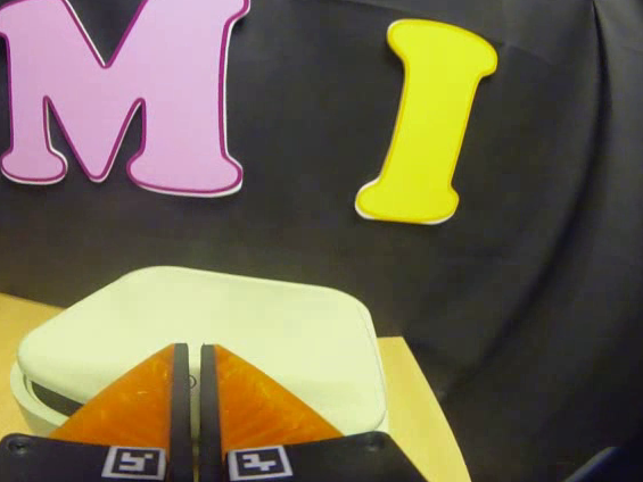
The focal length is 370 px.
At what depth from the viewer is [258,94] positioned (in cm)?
38.5

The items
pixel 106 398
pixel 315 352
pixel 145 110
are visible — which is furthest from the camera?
pixel 145 110

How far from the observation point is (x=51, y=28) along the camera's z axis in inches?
11.03

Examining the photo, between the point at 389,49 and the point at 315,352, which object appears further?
the point at 389,49

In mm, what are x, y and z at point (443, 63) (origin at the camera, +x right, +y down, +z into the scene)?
(173, -234, 392)

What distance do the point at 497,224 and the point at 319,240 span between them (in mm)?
297

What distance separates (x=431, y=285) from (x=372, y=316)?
0.113 metres

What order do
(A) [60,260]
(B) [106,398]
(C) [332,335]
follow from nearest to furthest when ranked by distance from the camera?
(B) [106,398] → (C) [332,335] → (A) [60,260]

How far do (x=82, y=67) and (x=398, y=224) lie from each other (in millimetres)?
477

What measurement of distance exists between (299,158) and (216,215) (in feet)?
0.451

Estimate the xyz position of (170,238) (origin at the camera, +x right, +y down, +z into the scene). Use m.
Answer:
(-0.206, -0.002, 0.472)

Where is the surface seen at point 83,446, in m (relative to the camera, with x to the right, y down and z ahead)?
(-0.047, 0.058, 0.059)

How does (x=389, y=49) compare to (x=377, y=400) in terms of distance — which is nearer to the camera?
(x=377, y=400)

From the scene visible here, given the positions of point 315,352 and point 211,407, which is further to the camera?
point 315,352

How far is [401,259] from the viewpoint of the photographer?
547 mm

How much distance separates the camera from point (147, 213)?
0.444m

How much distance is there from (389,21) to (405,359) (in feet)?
1.936

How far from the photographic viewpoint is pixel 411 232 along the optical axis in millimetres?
520

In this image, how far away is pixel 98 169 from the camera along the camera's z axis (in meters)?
0.396

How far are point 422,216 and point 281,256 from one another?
21.1 cm

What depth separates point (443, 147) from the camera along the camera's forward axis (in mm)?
454

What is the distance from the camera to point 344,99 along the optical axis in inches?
15.89

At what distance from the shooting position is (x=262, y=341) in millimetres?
201
